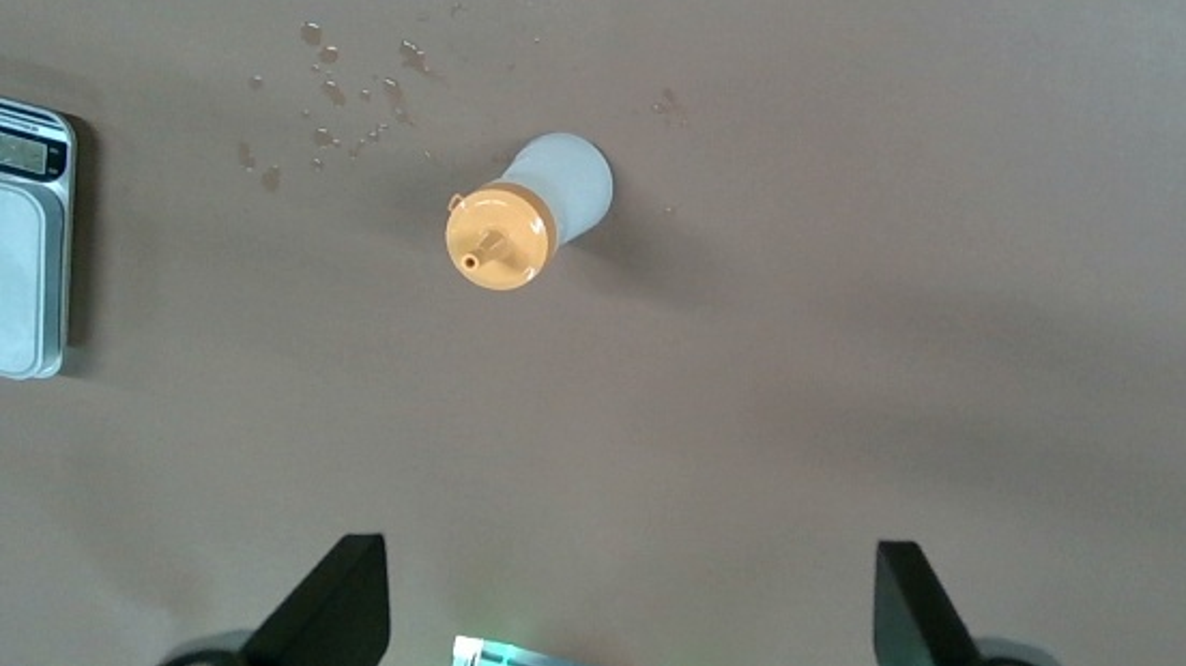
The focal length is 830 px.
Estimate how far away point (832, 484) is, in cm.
62.2
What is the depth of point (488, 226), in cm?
41.7
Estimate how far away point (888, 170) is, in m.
0.558
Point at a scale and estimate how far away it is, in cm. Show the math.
Position in the image: (35, 134)
Endpoints: (38, 108), (38, 377)
Span in pixels = 377 - 108 = 269 px
Physical span ~ 19.4 cm
Depth = focal length * physical span / span in pixels = 830 * 19.4 / 269 = 59.9 cm
